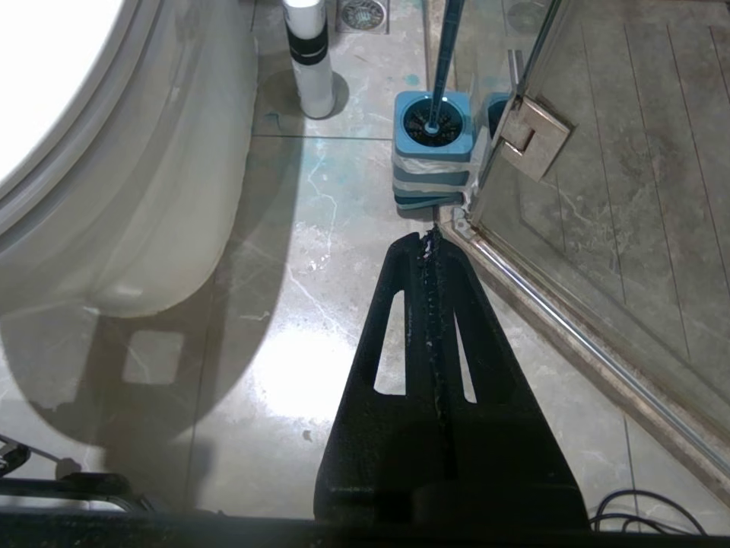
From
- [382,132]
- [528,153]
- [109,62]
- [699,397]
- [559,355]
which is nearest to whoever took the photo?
[109,62]

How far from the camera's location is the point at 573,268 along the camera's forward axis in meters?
0.609

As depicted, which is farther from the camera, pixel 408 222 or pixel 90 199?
pixel 408 222

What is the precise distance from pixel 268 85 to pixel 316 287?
38.4 cm

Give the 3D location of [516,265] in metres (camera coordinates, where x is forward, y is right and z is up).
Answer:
(0.705, 0.220, 0.012)

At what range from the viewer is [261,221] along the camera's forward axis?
77.3 cm

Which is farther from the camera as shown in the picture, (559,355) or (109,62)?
(559,355)

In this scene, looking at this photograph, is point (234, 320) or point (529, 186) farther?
point (234, 320)

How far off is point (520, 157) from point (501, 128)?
37 mm

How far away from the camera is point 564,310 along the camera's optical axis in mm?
692

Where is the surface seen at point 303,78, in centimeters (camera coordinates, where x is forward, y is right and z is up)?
(75.0, -9.5, 29.8)

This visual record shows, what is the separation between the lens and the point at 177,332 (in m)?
0.714

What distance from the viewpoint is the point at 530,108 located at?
45.5 centimetres

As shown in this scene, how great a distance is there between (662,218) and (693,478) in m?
0.401

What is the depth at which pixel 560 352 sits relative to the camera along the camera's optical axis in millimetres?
707

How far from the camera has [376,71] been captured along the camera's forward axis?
34.50 inches

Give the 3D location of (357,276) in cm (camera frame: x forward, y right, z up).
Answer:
(74.3, -1.2, -0.5)

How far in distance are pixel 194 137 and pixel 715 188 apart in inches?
21.49

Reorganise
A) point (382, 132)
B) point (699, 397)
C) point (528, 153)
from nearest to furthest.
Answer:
point (528, 153), point (699, 397), point (382, 132)

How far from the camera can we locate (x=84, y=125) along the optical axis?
34.5 centimetres

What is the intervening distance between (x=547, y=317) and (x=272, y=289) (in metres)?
0.405

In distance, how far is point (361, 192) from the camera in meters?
0.793

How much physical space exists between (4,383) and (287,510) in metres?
0.442
